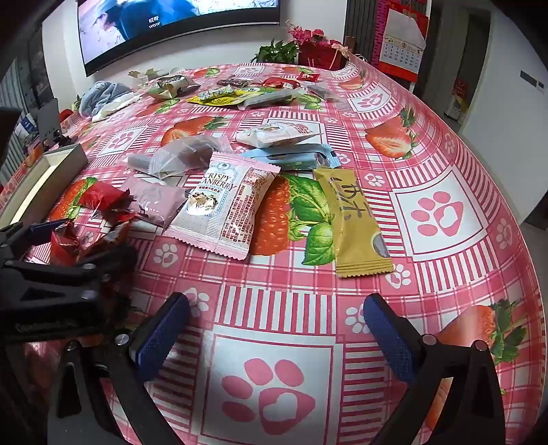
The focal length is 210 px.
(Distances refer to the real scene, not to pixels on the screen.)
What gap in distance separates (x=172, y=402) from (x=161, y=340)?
4.6cm

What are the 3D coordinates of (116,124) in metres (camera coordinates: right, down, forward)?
(-0.306, -0.210, 0.277)

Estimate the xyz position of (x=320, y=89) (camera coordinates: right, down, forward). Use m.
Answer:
(0.075, -0.246, 0.293)

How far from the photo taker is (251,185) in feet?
0.456

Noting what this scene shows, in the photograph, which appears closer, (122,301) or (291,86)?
(122,301)

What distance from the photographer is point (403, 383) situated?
82 mm

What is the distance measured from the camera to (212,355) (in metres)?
0.096

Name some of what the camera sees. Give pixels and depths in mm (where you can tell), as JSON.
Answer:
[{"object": "potted green plant", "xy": [275, 51]}, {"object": "large wall-mounted television", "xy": [164, 24]}, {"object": "red wall calendar", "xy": [404, 45]}, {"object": "pink strawberry-and-paw-print tablecloth", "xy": [441, 208], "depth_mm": 132}]

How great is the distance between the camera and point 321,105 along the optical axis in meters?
0.275

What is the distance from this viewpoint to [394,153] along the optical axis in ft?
0.623

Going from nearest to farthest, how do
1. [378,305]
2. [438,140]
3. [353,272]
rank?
[378,305] → [353,272] → [438,140]

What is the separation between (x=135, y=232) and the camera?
0.139m

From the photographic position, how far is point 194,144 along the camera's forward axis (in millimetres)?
166

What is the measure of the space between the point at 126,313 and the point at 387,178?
0.235m

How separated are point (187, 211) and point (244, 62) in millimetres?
1643

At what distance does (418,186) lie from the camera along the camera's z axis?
6.15 inches

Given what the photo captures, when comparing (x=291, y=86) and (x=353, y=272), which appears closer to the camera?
(x=353, y=272)

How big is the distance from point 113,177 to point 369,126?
31.9cm
